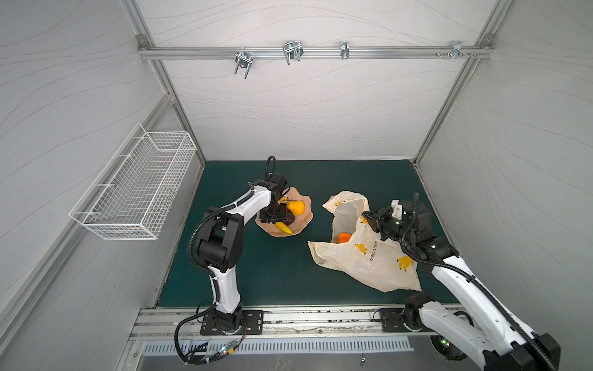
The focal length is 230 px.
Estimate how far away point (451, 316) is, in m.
0.581
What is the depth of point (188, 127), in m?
1.075
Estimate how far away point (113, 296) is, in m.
0.668
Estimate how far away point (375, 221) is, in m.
0.686
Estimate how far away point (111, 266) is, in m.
0.663
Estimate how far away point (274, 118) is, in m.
1.077
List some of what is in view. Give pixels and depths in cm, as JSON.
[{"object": "white wire basket", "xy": [134, 194], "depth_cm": 70.2}]
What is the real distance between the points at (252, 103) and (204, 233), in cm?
67.6
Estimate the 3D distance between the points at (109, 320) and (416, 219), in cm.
90.3
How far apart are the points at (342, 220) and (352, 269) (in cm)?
27.5
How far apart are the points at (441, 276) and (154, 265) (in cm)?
94.5
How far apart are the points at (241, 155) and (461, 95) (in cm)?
107.5
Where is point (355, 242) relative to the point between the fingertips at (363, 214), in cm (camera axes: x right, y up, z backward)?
-4.1, -8.0, 6.5
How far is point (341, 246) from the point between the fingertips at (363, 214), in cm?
14.7
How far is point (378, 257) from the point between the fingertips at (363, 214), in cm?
14.8
